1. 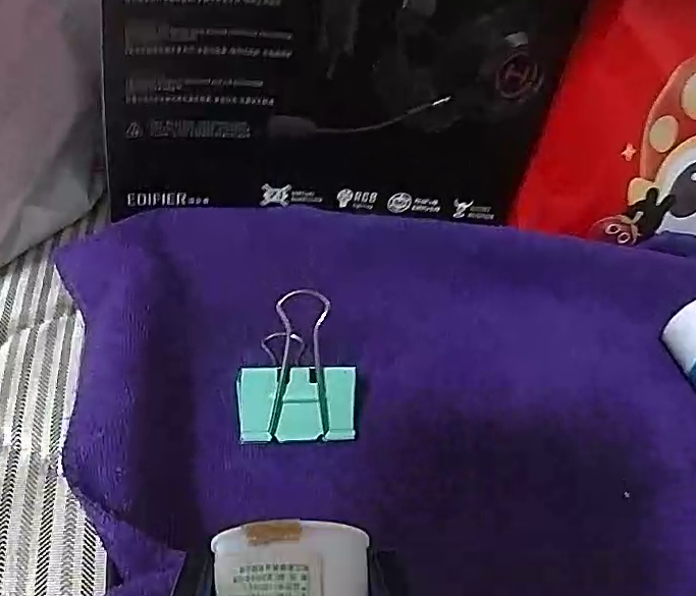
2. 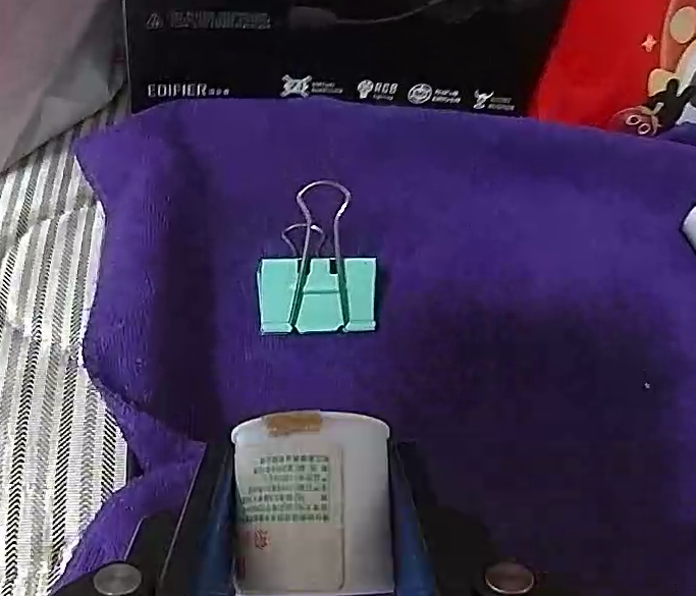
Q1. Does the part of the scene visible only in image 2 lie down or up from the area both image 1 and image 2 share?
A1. down

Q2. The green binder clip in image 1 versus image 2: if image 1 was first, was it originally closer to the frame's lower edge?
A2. yes

